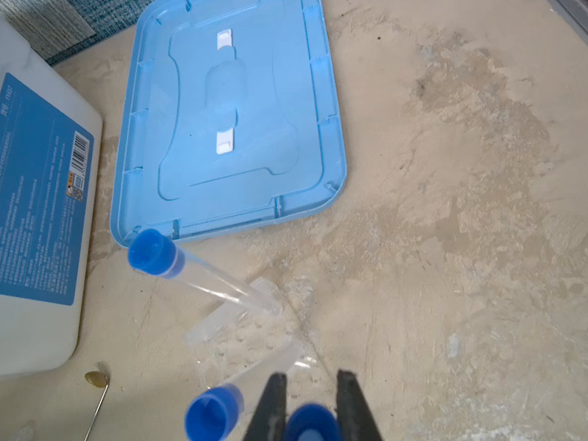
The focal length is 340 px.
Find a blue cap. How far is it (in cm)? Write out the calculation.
Position in the image: (157, 257)
Edges: (149, 274), (164, 236)
Size in the image = √((164 - 149)² + (274 - 236)²) = 41 px
Real size ≈ 1.6 cm
Distance = focal length · real size / size in the image = 340 · 1.6 / 41 = 13.3 cm
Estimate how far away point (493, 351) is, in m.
0.234
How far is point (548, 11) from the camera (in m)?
0.317
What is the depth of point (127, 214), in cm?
35.2
